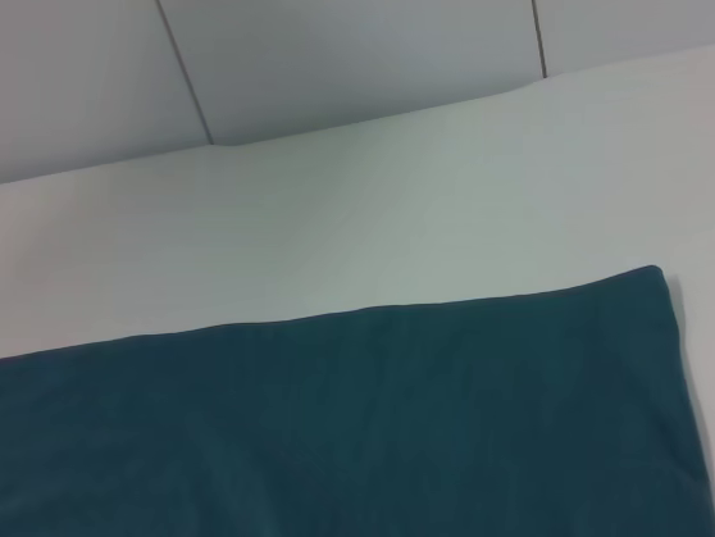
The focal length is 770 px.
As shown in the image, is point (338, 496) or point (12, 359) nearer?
point (338, 496)

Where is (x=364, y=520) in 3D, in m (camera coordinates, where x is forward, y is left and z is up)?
(0.352, -0.003, -0.114)

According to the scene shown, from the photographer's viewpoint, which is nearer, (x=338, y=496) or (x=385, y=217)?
(x=338, y=496)

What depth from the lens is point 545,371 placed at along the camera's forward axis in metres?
0.41

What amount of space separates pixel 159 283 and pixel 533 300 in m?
0.32

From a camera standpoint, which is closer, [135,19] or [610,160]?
[610,160]

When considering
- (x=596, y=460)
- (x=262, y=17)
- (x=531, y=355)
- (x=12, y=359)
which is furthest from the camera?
(x=262, y=17)

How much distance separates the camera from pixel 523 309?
0.46 m

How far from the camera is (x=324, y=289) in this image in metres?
0.55

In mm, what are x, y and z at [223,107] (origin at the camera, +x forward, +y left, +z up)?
(886, 152, 184)

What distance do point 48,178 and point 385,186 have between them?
52.5 centimetres

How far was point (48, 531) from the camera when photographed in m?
0.41

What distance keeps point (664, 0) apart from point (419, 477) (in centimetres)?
55.8

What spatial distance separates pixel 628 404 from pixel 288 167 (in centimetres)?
48.8

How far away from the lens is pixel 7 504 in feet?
1.44

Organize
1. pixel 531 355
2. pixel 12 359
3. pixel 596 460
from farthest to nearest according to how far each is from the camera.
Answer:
pixel 12 359 → pixel 531 355 → pixel 596 460

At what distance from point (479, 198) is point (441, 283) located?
122 mm

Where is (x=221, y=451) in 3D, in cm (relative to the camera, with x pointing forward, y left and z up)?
(42.3, 7.4, -9.9)

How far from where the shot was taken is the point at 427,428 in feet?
1.29

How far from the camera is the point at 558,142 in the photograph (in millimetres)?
654

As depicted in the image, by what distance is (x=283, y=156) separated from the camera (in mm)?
815

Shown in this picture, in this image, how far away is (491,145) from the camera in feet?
2.26
